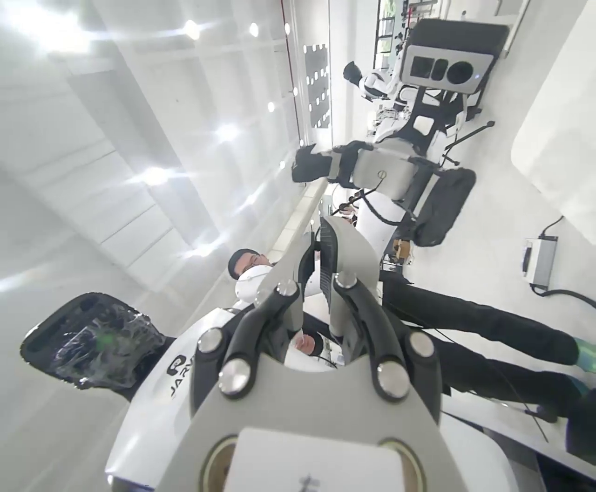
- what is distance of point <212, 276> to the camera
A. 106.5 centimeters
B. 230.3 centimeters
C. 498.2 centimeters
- C.
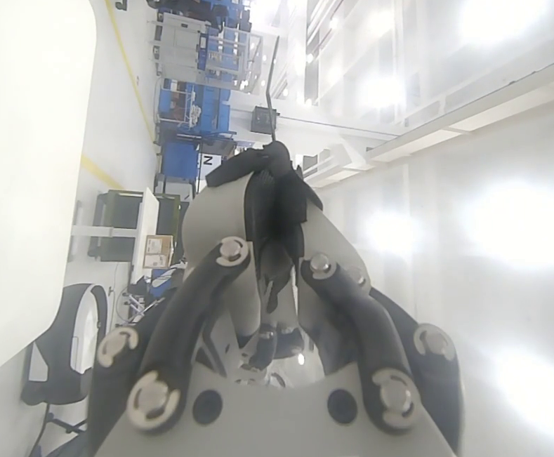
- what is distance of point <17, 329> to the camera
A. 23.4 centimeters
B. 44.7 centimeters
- B.
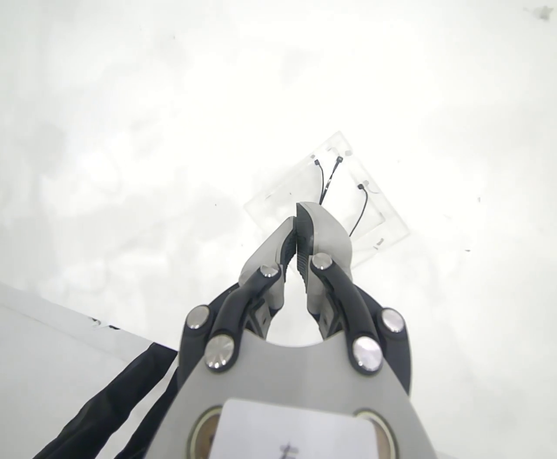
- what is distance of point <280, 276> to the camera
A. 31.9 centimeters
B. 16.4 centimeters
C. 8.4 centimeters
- C.
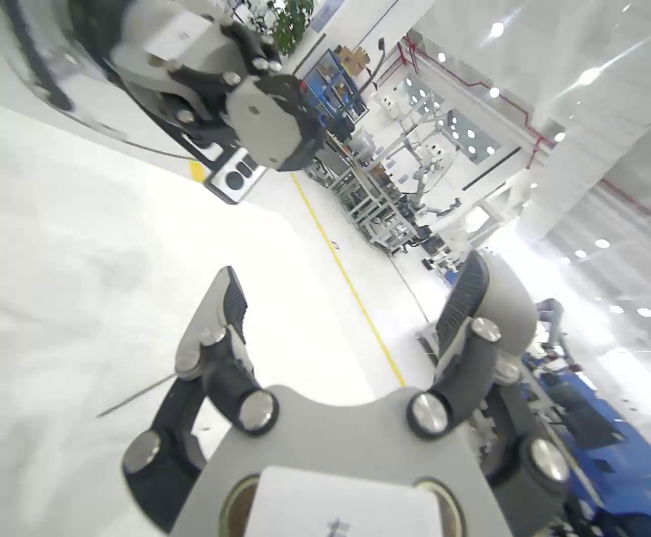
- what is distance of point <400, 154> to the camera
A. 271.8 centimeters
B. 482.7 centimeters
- B.
